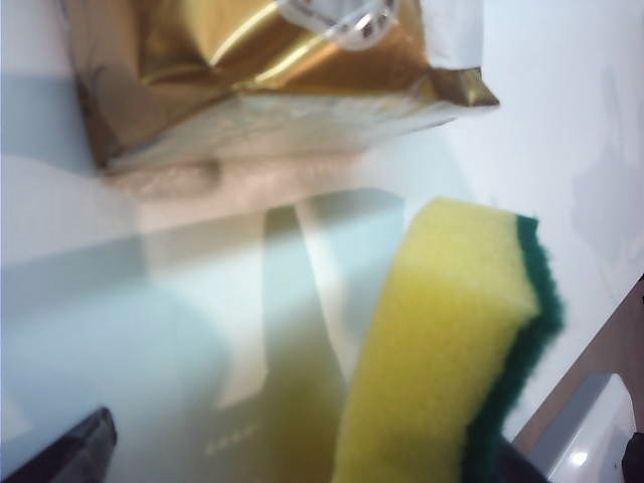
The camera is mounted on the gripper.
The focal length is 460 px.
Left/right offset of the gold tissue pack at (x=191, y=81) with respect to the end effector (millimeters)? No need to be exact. Left by 12 mm
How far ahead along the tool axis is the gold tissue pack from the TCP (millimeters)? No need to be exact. About 9 mm
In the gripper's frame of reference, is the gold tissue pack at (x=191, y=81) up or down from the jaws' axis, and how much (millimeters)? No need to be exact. Up by 67 mm
